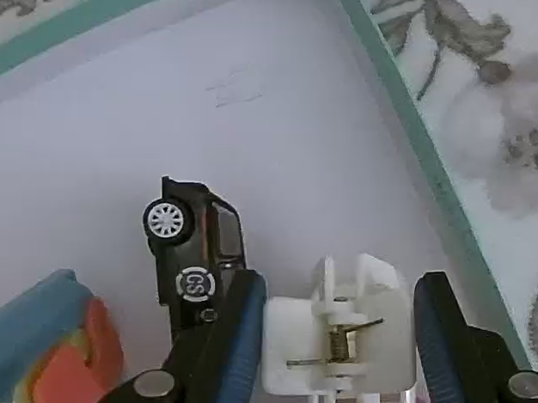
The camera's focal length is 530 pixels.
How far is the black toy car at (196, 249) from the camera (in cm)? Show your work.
Actual span ≈ 2.6 cm
Edges: (154, 259), (242, 239)
Span in pixels = √((242 − 154)² + (259 − 239)²) = 90 px
Depth = focal length × actual span ÷ span in pixels = 530 × 2.6 ÷ 90 = 15.3 cm
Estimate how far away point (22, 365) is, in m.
0.105
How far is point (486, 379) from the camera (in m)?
0.078
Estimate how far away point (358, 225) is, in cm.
17.0
